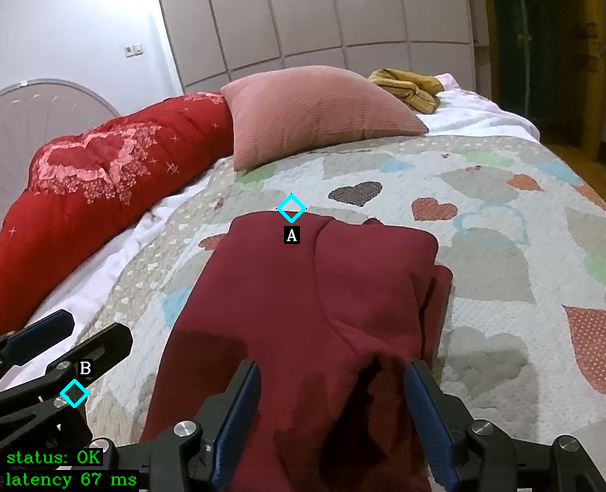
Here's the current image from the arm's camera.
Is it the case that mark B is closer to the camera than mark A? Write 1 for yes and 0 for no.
1
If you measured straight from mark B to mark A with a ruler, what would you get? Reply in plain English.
Measured in 3D, the distance from mark B to mark A is 373 mm.
